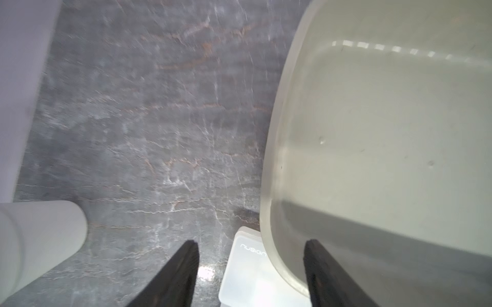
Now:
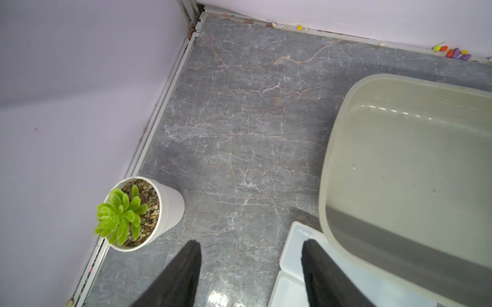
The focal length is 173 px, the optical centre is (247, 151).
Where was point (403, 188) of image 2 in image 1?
[389, 164]
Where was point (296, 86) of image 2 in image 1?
[235, 21]
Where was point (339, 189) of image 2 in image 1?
[301, 175]
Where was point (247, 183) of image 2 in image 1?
[173, 180]
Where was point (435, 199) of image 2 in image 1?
[432, 175]
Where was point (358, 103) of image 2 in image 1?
[326, 40]
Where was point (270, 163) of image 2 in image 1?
[202, 147]
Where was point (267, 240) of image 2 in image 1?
[207, 256]
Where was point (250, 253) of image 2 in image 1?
hidden
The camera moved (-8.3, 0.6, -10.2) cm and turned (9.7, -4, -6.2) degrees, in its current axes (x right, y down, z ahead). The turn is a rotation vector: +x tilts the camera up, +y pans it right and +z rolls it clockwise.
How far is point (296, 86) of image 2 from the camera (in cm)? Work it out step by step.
Same point in image 1: (235, 21)
Lens distortion: small, but non-square pixels can throw off triangulation
Depth by eye ~ 34.3 cm
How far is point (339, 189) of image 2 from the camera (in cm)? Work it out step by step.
Same point in image 1: (301, 175)
Lens distortion: small
Without the rotation = (301, 175) rotated by (-9.7, 4, 6.2) degrees = (312, 214)
Disparity in x = 312 - 339 = -27 px
Pixels from centre = 312 - 247 = 65 px
Depth = (focal length * move right - pixels from centre * move ahead) / disparity = (173 * (-8.3) - 65 * (-10.2)) / (-27) = (-1435.9 - (-663)) / (-27) = -772.9 / (-27) = 28.6 cm
